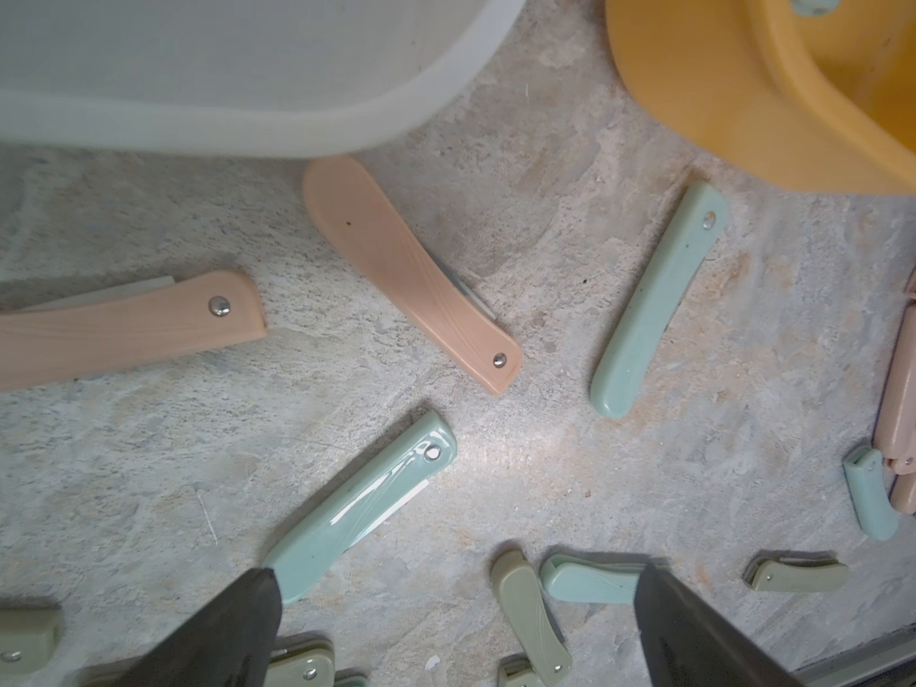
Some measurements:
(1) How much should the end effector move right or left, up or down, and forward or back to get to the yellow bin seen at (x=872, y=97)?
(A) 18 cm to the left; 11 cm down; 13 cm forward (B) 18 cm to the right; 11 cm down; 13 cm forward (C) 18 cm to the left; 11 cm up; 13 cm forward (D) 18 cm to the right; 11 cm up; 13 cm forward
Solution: D
